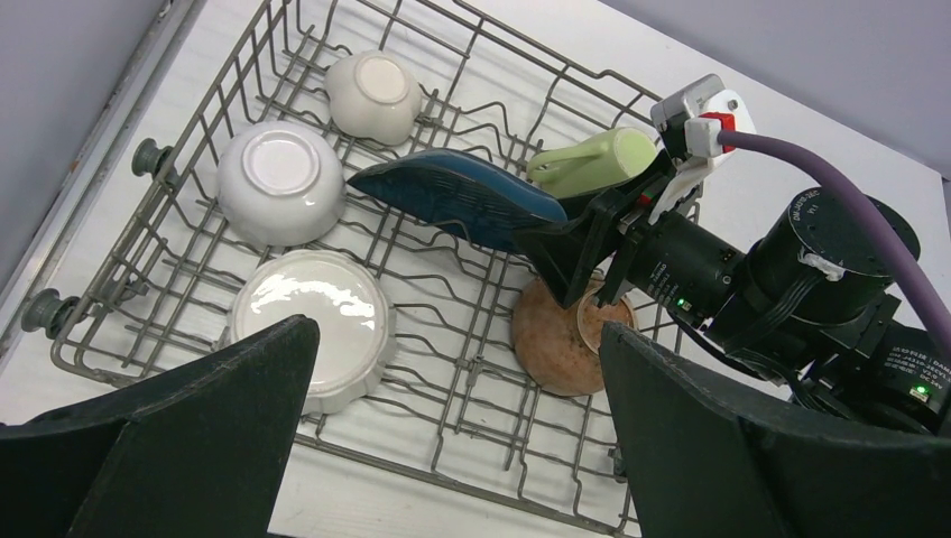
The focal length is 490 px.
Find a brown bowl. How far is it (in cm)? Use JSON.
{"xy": [554, 342], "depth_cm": 42.7}
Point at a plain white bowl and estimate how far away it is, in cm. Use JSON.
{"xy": [280, 181], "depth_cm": 39.2}
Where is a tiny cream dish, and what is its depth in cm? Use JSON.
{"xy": [375, 94], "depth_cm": 45.4}
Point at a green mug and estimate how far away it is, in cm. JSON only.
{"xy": [589, 163], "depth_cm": 46.4}
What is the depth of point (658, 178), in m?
0.30
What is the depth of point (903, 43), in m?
0.66
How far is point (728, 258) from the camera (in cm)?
28.7
